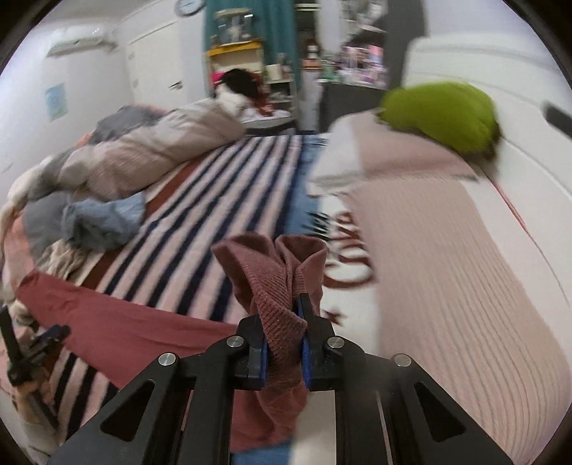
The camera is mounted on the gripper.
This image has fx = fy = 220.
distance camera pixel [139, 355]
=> Maybe 25.4 cm.
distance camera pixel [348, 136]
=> Maybe 63.8 cm.
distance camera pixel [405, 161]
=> Maybe 44.6 cm.
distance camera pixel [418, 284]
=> Maybe 26.2 cm.
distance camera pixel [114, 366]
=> Maybe 22.7 cm.
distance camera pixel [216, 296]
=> Maybe 35.9 cm.
